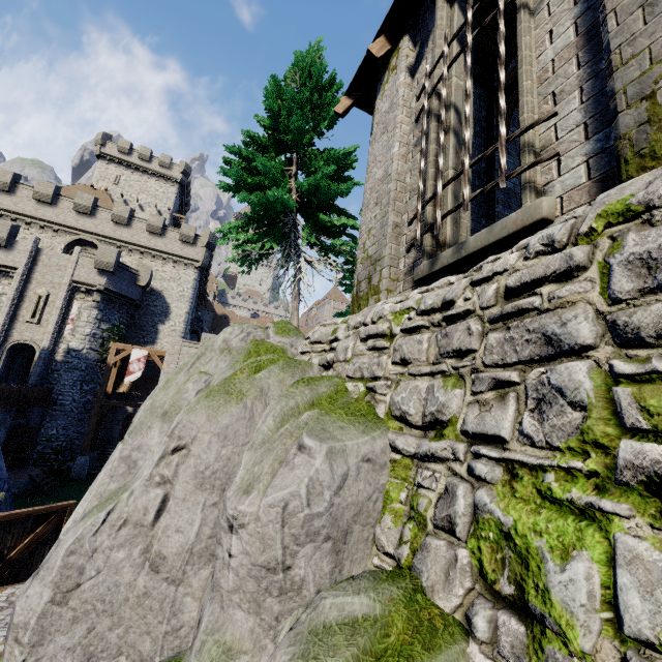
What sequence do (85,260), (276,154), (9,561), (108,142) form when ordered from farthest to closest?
1. (108,142)
2. (85,260)
3. (276,154)
4. (9,561)

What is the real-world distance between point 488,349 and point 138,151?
186 ft

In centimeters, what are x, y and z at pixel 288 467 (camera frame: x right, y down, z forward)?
(-35, 111, 269)

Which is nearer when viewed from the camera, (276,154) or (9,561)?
(9,561)

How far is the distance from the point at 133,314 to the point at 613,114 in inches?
1401

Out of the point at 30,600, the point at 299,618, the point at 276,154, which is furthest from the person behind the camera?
the point at 276,154

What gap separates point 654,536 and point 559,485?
393 millimetres

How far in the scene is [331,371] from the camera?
4805 mm

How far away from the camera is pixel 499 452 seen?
2.04 meters

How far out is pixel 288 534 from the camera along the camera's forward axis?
2.41 m

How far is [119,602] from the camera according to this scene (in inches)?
113

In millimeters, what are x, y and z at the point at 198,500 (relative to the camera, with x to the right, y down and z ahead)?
(-1291, 1643, 3215)

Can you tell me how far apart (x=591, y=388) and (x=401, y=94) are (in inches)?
234

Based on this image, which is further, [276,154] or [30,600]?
[276,154]

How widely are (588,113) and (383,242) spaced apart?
2776 mm

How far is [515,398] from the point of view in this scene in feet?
6.92

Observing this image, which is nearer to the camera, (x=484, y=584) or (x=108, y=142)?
(x=484, y=584)

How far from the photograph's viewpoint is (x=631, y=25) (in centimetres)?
232

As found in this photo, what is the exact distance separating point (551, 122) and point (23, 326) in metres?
33.1

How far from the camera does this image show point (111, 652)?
9.02 ft

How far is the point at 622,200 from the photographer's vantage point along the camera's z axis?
1.95m

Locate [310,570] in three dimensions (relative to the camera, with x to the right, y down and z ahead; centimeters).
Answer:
(-14, 172, 238)

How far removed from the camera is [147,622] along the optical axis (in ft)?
9.23
